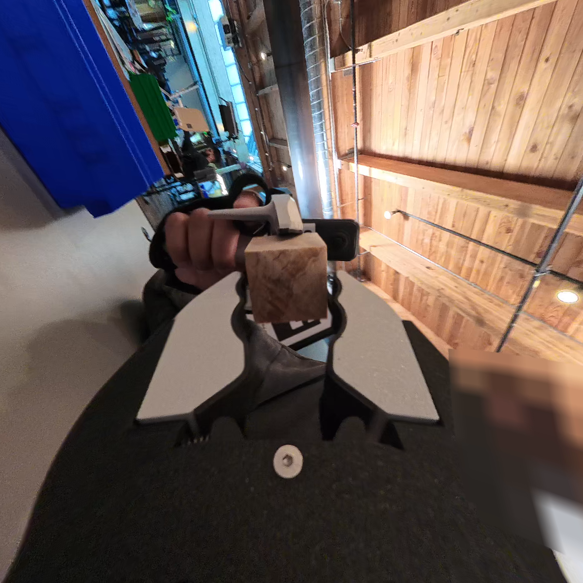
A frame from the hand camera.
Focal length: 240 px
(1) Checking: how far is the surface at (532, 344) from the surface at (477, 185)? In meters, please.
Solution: approximately 1.63 m
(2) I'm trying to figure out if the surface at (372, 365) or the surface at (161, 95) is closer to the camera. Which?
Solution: the surface at (372, 365)
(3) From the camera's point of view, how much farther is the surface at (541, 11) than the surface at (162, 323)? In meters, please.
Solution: approximately 1.34 m
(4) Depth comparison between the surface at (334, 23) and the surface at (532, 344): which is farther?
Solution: the surface at (334, 23)
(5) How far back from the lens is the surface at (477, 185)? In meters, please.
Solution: approximately 2.26 m
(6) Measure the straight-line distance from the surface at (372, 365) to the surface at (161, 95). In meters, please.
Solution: approximately 1.80 m
